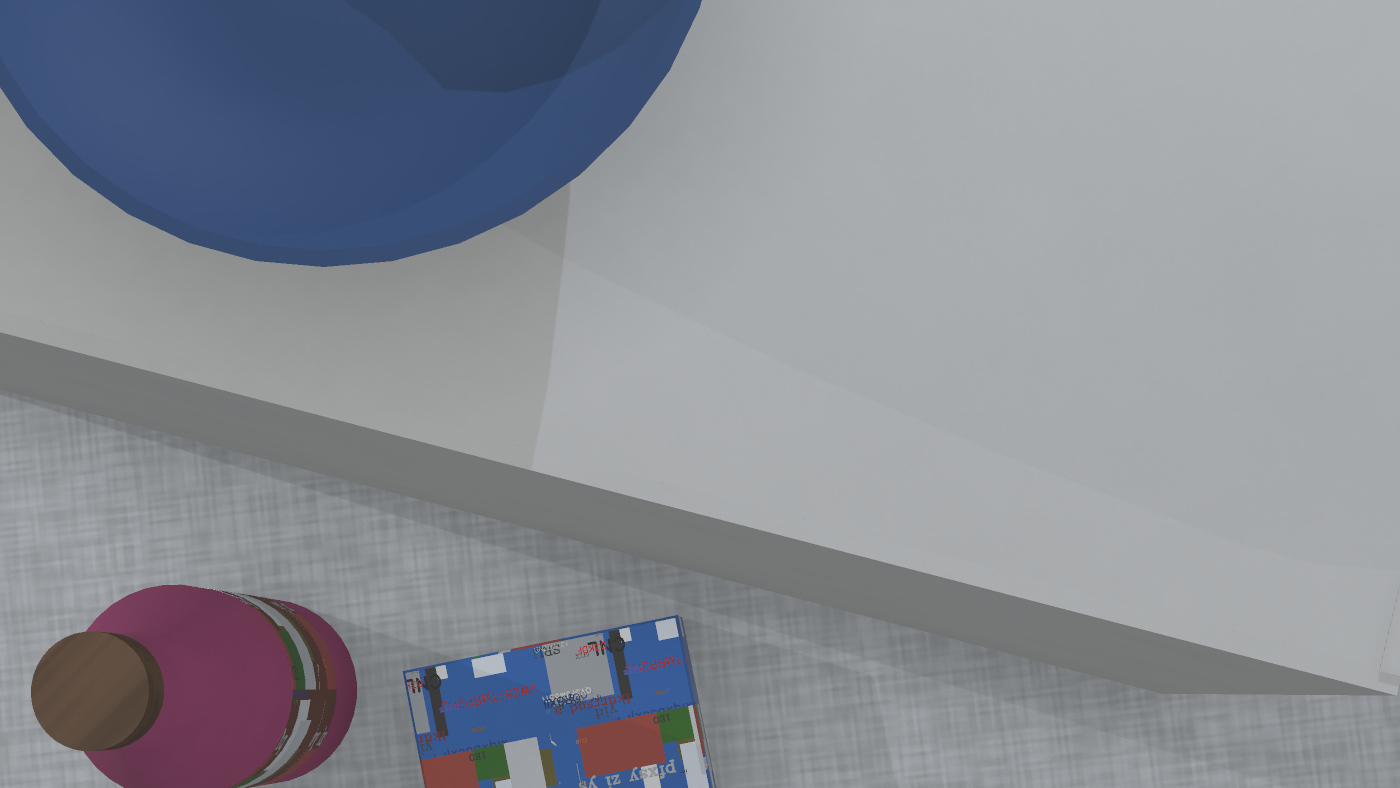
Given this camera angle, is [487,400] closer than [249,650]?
Yes

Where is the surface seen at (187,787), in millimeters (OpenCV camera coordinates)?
(-142, 109, 851)

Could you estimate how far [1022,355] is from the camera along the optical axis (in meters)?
0.57

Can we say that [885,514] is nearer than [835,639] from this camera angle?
Yes

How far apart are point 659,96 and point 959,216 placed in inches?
2.39

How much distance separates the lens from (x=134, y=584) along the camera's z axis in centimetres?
100.4

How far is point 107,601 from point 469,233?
1.613 ft

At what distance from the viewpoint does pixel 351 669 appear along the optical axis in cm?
99.1

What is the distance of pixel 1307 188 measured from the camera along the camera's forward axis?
568 mm

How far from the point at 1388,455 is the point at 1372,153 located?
0.184 ft

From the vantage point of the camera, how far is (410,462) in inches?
27.24

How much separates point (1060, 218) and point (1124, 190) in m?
0.01

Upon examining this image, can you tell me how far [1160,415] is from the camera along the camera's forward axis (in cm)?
56.5

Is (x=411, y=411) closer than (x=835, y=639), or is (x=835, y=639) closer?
(x=411, y=411)

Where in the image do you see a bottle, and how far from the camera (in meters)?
(199, 690), 0.822 meters

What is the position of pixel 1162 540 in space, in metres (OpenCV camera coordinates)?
(0.085, 0.027, 0.563)

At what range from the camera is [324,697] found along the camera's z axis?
3.068 ft

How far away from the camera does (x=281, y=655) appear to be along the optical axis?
875mm
